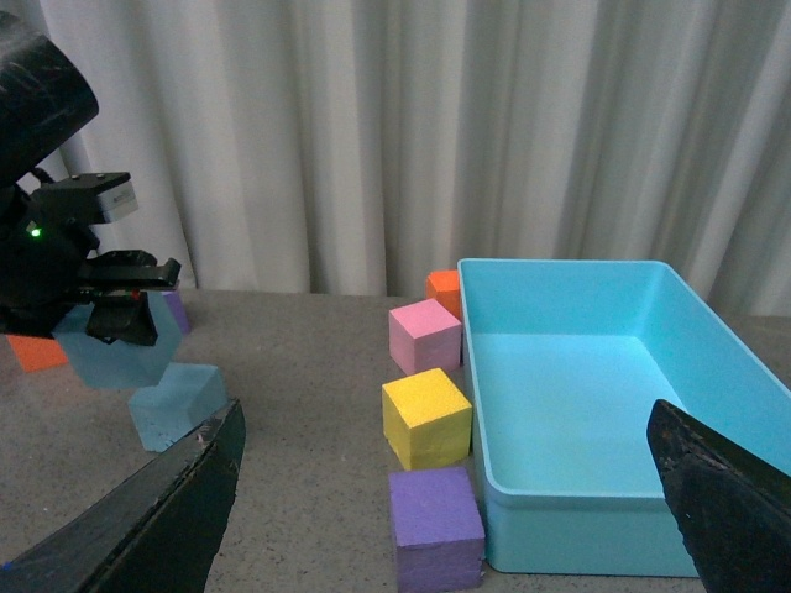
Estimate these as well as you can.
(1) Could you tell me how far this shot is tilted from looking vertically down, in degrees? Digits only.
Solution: 61
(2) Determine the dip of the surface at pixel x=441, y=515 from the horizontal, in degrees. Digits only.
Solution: 2
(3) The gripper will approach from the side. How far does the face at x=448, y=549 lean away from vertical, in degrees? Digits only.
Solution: 2
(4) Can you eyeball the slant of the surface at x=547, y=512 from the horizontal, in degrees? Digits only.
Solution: 84
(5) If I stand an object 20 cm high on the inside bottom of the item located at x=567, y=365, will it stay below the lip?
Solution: no
